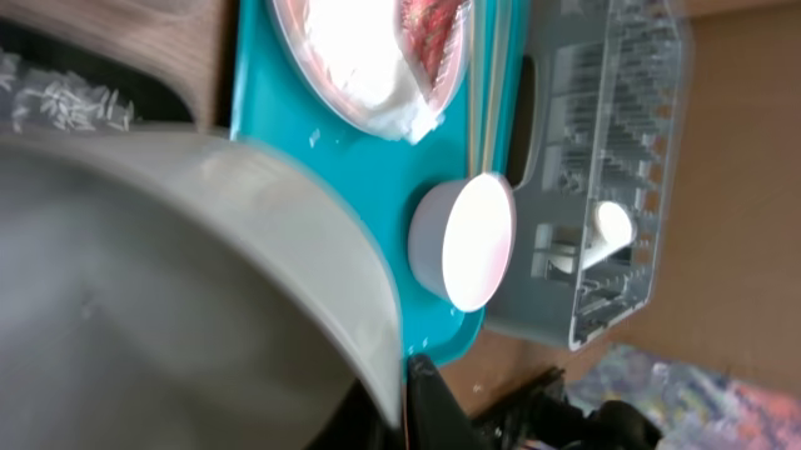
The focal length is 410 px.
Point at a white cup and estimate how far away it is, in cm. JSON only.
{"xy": [463, 220], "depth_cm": 35.2}
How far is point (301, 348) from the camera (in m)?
0.125
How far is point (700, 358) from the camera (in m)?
0.895
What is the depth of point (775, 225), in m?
0.824
